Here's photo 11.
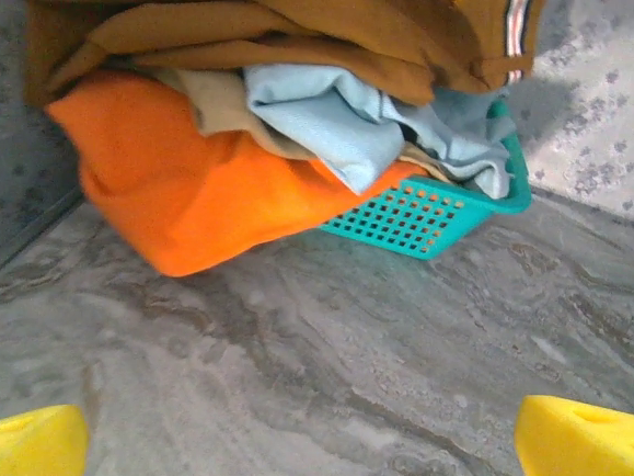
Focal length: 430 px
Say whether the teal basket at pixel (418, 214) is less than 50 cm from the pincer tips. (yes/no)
Yes
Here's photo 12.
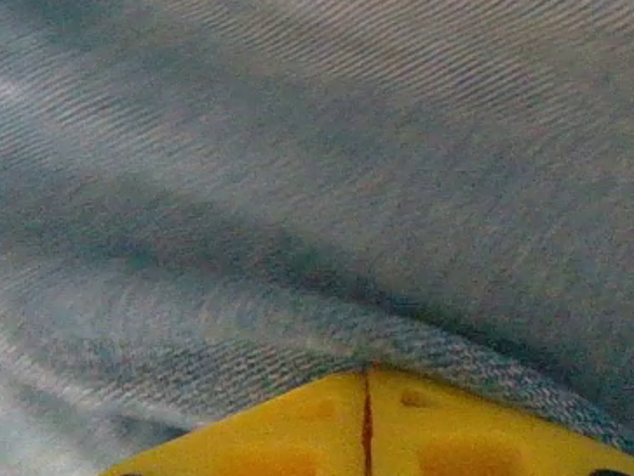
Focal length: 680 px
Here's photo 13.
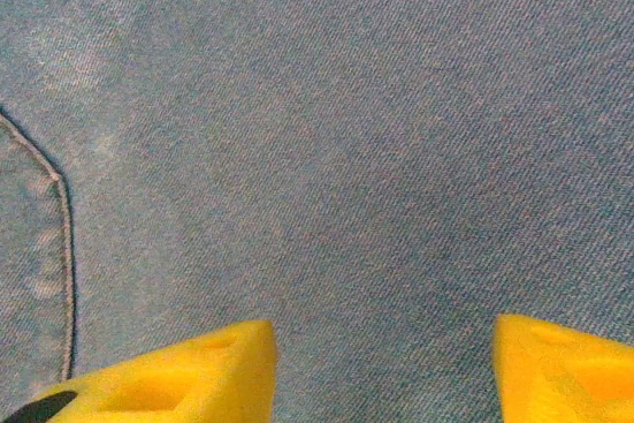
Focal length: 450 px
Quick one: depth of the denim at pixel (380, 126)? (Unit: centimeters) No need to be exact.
14
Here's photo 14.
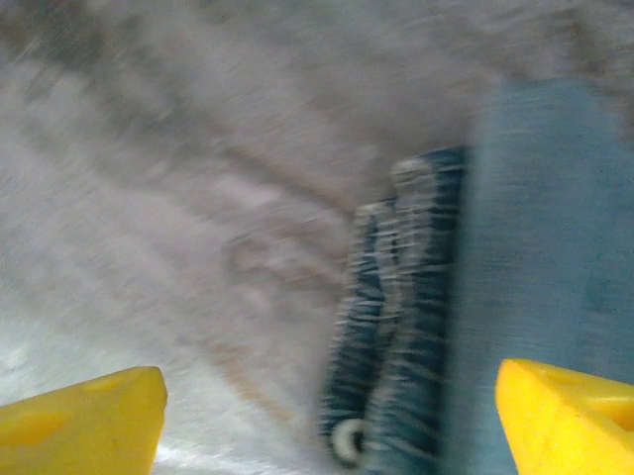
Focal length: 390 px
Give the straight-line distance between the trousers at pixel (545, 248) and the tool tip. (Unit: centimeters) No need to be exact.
14
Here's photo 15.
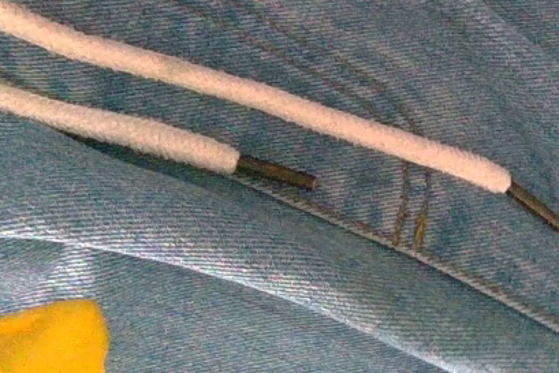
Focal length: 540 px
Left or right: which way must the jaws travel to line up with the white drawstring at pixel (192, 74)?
left
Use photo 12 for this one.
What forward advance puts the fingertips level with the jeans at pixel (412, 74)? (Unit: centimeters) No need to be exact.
3
